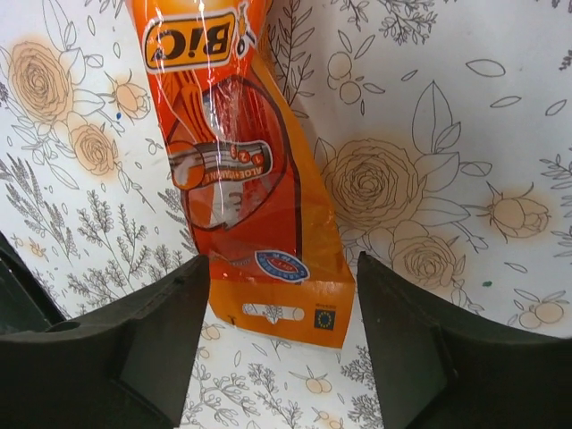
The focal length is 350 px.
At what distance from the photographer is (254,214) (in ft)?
0.41

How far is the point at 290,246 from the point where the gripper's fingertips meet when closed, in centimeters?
2.0

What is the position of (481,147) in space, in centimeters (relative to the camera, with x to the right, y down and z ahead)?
(7.1, -2.6, 12.6)

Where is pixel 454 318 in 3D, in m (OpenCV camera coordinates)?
(0.039, 0.023, 0.081)

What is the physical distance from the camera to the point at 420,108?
12.8 cm

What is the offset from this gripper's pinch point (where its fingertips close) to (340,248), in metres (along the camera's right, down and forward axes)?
(0.022, -0.008, -0.016)

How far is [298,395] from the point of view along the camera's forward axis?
204mm

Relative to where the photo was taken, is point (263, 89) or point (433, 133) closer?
point (263, 89)

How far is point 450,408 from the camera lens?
0.220 ft

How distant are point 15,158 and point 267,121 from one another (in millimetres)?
178

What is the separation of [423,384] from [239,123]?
0.09 metres

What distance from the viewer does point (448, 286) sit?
150mm

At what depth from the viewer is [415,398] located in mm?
82

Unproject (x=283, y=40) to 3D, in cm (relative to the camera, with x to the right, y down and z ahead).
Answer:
(-0.1, -6.8, 13.3)

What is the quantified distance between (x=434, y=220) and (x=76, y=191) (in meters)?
0.19

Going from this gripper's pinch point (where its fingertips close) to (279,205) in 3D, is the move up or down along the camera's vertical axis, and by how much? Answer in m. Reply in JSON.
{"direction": "up", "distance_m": 0.024}

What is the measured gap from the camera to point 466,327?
7.4 centimetres

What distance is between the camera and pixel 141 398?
0.08m

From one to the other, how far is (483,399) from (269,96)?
0.307ft

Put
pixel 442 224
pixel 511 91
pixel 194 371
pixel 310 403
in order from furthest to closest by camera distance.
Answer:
pixel 194 371 → pixel 310 403 → pixel 442 224 → pixel 511 91

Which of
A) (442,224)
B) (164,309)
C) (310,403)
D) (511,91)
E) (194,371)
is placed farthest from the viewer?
(194,371)

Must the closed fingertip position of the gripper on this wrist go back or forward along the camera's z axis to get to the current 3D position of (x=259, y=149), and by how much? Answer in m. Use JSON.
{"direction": "back", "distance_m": 0.034}

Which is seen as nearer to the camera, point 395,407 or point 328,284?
point 395,407

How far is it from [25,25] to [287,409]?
0.25m

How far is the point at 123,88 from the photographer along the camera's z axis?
163 millimetres

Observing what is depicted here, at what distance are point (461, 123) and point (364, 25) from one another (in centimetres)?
4.9
